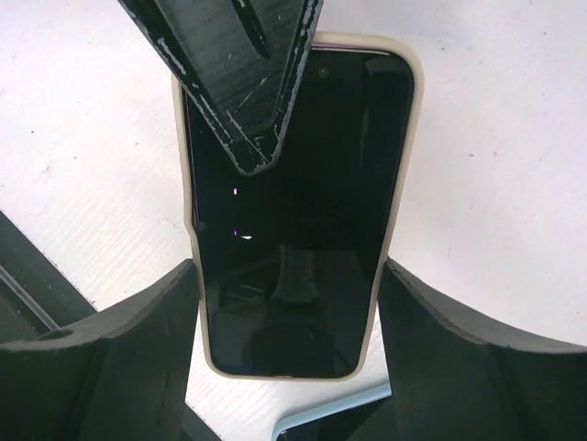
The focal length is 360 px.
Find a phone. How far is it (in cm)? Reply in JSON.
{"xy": [290, 239], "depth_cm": 13.3}
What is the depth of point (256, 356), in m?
0.159
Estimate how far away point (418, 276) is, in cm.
24.2
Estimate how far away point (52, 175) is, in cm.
24.9
